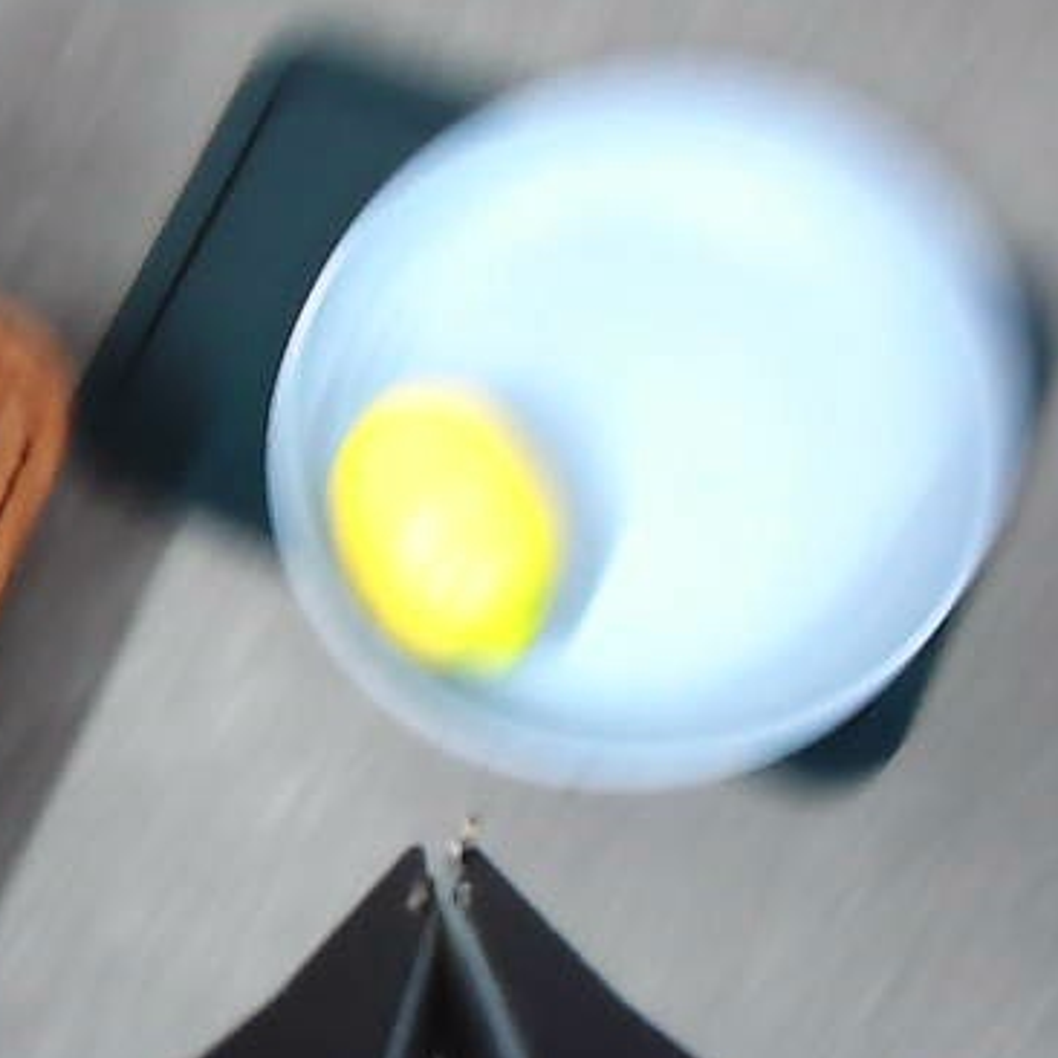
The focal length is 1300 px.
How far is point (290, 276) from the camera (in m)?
0.407
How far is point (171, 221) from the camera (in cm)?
41.0
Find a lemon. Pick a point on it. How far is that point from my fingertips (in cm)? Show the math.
Where the fingertips would meet: at (452, 942), depth: about 12.3 cm
Lemon: at (449, 533), depth: about 31.8 cm
Ahead = object depth - fingertip depth = 31.8 - 12.3 = 19.5 cm
Right of the fingertips: about 0.1 cm
Down from the fingertips: about -5.3 cm
Straight-line distance = sqrt(ahead^2 + right^2 + down^2) = sqrt(19.5^2 + 0.1^2 + (-5.3)^2) = 20.2 cm
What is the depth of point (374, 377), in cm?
37.8
